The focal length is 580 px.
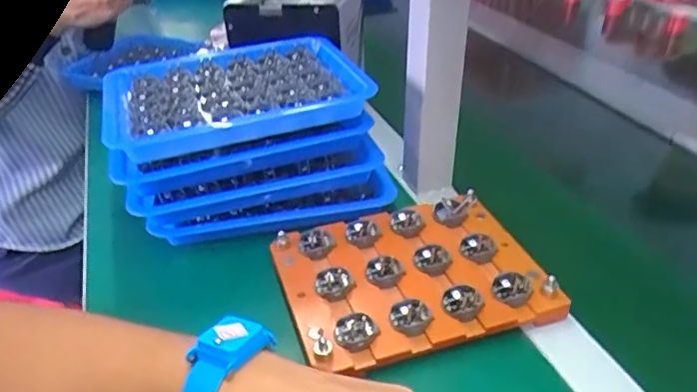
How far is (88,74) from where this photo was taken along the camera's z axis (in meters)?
0.84

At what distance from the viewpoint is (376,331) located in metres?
0.40

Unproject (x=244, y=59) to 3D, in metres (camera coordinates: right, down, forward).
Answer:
(-0.105, -0.137, 0.578)

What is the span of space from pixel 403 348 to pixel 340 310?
0.06 metres

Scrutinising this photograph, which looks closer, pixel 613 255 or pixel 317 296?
pixel 317 296

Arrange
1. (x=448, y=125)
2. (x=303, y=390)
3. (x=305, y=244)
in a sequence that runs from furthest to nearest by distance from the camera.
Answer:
(x=448, y=125) > (x=305, y=244) > (x=303, y=390)

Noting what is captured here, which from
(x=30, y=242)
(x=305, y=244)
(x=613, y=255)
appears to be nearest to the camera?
(x=305, y=244)

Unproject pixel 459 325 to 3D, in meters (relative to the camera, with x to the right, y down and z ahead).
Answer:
(0.077, 0.090, 0.400)

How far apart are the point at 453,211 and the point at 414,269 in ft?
0.28

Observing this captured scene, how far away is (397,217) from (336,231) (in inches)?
2.19

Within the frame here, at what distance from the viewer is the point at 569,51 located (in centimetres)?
117.5

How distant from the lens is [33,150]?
81.9 cm

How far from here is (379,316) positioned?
40.7 cm

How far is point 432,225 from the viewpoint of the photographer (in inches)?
19.56

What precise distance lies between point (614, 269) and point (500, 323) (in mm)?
998

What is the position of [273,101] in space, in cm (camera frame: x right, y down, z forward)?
(-6.7, -8.3, 50.9)

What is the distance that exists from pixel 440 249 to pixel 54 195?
640mm

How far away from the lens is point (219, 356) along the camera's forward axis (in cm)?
29.6

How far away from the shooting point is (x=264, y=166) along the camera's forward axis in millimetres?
507

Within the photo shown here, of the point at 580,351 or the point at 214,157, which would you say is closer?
the point at 580,351

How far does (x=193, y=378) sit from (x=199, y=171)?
9.23 inches

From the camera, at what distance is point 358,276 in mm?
448

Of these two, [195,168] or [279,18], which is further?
[279,18]
